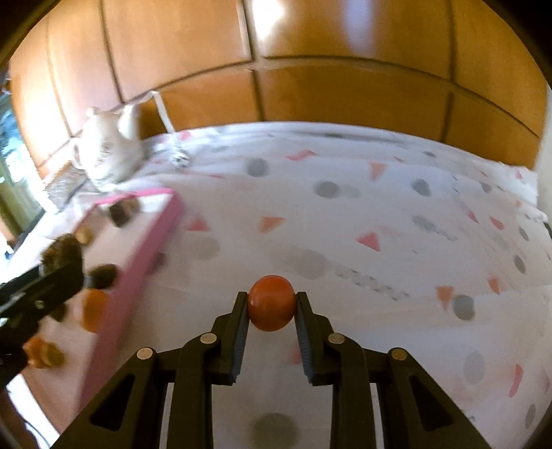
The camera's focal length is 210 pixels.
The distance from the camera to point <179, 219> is 9.2 inches.
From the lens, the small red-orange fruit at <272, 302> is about 4.1 inches away.
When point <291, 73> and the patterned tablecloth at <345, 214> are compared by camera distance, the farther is point <291, 73>.
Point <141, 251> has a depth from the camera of 6.8 inches.
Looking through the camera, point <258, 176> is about 10.8 inches away.
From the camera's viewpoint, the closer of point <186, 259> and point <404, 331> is point <404, 331>.
